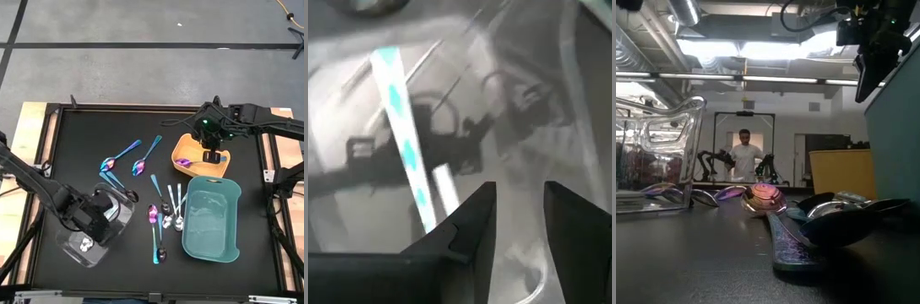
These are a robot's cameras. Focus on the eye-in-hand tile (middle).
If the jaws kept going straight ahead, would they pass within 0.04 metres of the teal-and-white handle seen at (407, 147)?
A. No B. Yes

A. No

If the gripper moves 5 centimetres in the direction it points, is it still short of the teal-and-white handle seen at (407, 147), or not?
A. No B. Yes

B. Yes

